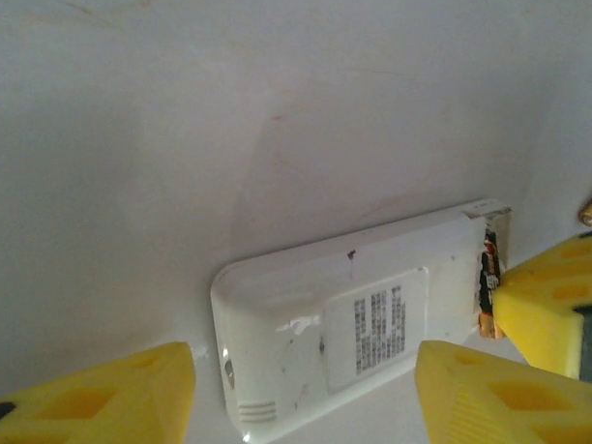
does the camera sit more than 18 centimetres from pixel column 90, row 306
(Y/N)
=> N
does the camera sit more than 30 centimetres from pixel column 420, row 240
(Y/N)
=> N
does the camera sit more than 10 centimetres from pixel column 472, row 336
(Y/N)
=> Y
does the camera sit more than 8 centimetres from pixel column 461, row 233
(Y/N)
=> Y
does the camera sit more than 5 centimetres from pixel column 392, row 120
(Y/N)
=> Y
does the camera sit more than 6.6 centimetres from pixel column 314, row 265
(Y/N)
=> Y
